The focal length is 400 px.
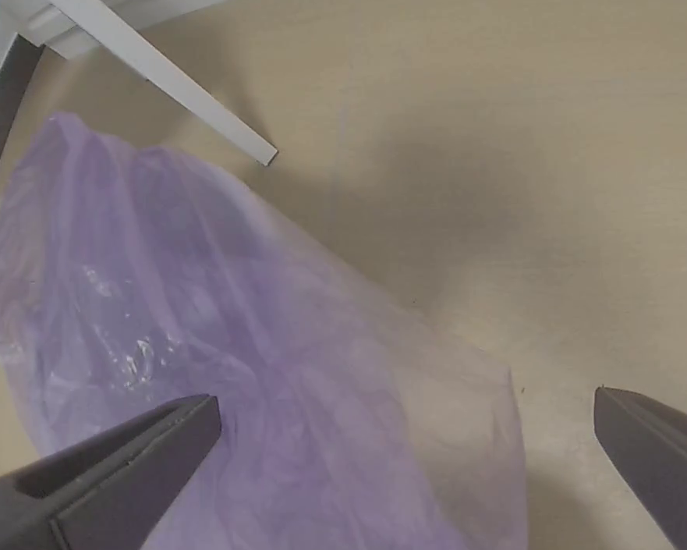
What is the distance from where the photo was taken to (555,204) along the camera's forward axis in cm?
36.1

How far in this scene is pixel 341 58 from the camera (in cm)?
49.3

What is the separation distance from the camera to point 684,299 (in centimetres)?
29.9

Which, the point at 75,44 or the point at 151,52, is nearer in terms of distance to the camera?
the point at 151,52

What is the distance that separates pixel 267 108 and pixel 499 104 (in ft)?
1.023

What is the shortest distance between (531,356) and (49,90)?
1.153 meters

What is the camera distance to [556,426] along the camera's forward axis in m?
0.331

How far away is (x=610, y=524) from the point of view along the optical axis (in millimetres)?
296

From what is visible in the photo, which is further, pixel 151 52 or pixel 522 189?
pixel 522 189

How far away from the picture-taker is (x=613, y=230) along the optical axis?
33.5 cm

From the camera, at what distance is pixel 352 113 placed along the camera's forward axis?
0.471 metres

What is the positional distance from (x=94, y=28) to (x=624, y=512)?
60.6 cm

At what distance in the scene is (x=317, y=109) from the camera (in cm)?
49.3

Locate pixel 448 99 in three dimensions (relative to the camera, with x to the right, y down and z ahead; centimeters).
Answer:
(11.9, -19.9, 42.2)

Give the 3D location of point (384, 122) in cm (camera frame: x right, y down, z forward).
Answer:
(4.7, -17.9, 45.1)

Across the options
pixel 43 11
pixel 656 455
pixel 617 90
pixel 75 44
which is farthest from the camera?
pixel 75 44

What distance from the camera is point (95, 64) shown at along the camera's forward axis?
2.482 ft

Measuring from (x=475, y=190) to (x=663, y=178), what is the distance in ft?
0.644

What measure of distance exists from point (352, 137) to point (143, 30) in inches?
23.35

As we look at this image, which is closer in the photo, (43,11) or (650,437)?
(650,437)

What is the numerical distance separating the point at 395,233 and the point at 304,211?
0.117 meters

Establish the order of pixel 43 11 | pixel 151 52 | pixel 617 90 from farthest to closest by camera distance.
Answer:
pixel 43 11, pixel 617 90, pixel 151 52

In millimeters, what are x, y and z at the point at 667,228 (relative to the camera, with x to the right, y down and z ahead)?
(309, -32, 312)
